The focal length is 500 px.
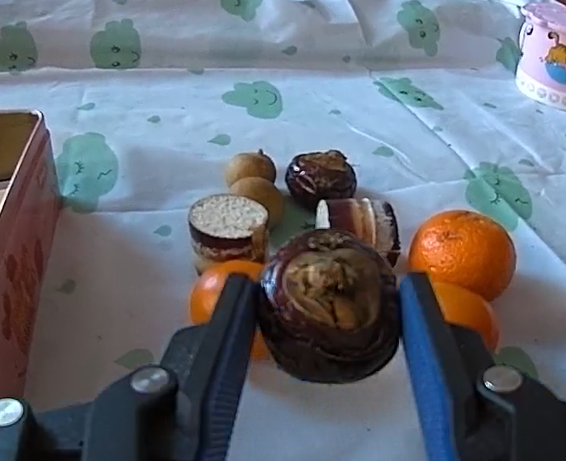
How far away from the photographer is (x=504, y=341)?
0.616 ft

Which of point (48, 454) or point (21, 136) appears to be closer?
point (48, 454)

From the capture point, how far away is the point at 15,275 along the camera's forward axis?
0.162 meters

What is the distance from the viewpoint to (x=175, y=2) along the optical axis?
1.286 feet

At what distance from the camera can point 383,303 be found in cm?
11.6

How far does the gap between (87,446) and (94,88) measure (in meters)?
0.326

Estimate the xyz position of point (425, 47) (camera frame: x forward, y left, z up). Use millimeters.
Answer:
(437, -137, 174)

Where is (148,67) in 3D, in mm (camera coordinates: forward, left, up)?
(384, 114, 132)

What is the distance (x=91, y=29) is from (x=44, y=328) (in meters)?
0.284

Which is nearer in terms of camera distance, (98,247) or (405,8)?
(98,247)

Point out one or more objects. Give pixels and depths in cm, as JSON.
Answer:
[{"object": "open pink tin", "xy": [18, 255], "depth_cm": 16.8}, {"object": "dark brown mangosteen", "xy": [327, 308], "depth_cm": 11.2}, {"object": "pink cartoon cup", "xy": [563, 65], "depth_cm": 37.7}]

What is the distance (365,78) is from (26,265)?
0.319 m

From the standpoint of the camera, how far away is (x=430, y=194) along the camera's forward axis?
26.6 cm

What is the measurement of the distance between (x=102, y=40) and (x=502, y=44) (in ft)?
1.323

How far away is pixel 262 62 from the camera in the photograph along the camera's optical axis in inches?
15.79

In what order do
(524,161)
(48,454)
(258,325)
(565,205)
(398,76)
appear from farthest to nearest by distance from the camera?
(398,76), (524,161), (565,205), (258,325), (48,454)

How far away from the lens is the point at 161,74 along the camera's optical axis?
1.212 feet

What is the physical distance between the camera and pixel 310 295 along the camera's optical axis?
11.3 centimetres
